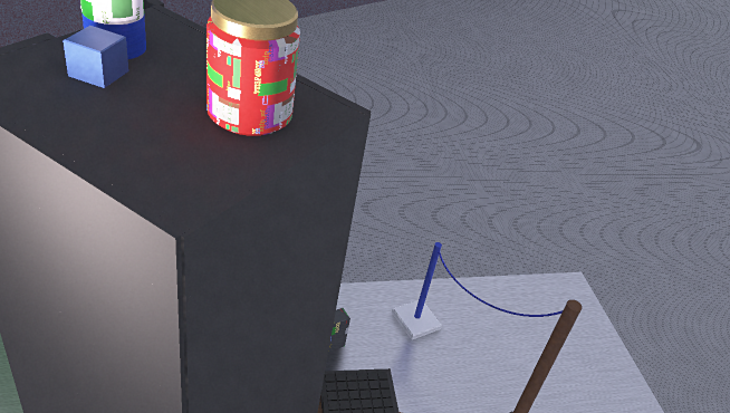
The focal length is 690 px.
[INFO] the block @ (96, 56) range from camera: 66.7 cm
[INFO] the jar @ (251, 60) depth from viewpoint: 60.8 cm
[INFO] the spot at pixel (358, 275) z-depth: 238.7 cm
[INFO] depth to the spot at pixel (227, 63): 61.4 cm
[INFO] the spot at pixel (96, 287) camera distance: 66.4 cm
